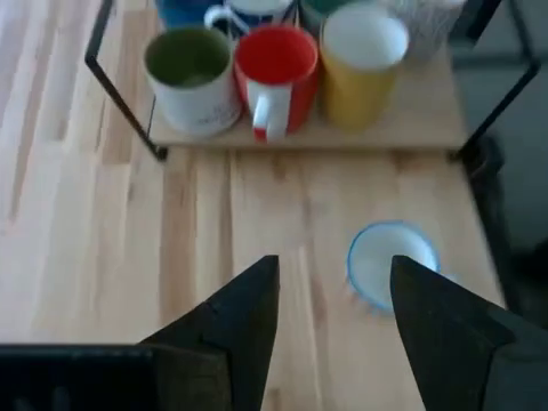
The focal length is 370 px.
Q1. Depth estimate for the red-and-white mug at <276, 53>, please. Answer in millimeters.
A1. 404 mm

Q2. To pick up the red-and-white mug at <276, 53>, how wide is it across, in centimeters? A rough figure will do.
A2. 8 cm

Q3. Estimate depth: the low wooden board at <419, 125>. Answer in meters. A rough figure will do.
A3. 0.48 m

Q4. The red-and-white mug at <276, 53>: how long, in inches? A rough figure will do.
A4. 5 in

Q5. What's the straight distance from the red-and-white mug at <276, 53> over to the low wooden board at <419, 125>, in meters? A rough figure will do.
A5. 0.20 m

